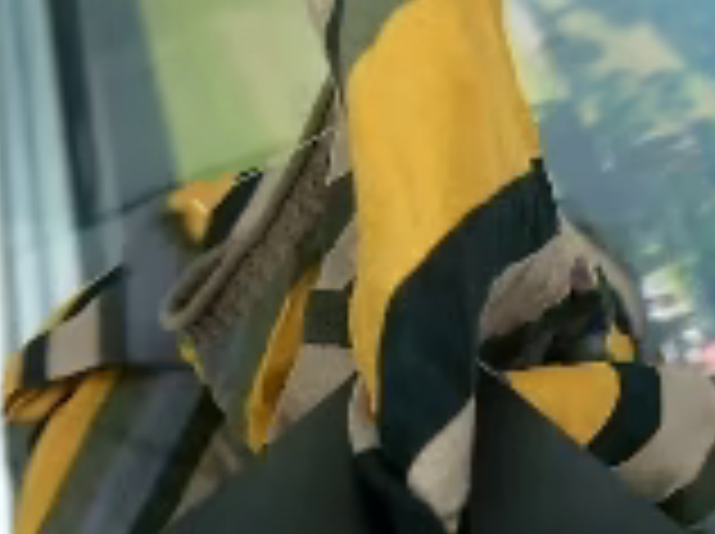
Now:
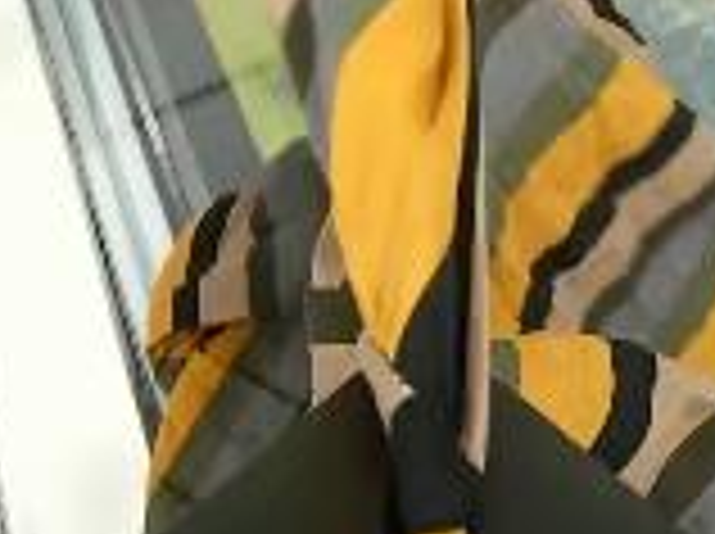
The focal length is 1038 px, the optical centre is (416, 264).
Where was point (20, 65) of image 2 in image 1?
out of view
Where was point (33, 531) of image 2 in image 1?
out of view
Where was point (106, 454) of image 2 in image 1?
out of view
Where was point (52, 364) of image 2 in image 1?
out of view
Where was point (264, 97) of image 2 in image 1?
hidden
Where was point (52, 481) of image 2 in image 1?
out of view
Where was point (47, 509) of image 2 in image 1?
out of view
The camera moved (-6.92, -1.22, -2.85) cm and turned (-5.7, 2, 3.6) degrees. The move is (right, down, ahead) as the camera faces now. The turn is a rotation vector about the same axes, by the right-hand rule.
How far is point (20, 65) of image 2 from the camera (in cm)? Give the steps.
In image 1: out of view, so can't triangulate
Depth ≈ 67.6 cm
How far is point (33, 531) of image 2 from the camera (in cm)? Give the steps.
In image 1: out of view, so can't triangulate
Depth ≈ 49.6 cm
